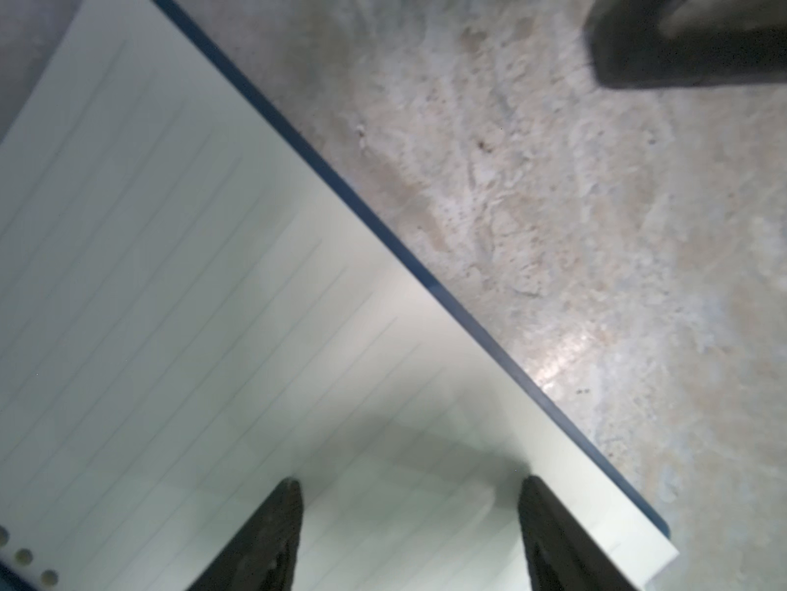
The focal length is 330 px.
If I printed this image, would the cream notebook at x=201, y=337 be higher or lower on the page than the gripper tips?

Higher

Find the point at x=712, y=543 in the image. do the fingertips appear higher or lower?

Higher

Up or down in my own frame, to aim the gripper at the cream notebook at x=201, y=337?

Up

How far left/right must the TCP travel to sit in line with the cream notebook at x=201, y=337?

Left by 58 millimeters

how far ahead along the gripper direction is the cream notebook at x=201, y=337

Approx. 15 millimeters

